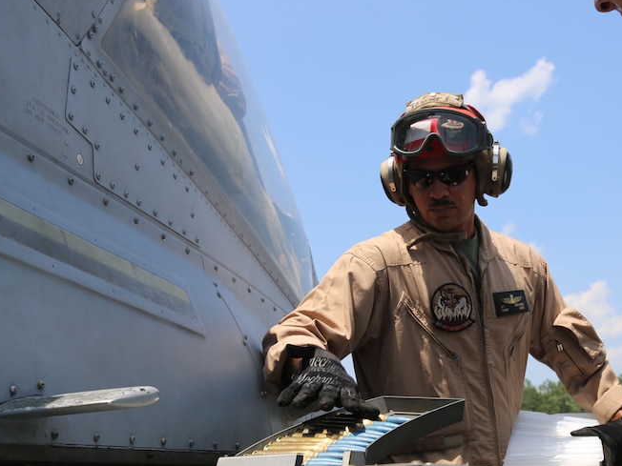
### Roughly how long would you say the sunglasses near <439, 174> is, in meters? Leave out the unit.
0.14

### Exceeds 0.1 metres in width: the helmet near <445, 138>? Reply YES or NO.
YES.

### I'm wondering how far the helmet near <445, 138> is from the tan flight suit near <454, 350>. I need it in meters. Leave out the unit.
0.45

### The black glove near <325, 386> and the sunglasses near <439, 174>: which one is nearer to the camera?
black glove

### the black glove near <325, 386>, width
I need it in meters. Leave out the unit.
0.09

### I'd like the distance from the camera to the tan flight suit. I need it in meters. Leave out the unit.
2.68

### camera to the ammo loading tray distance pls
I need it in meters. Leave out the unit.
2.02

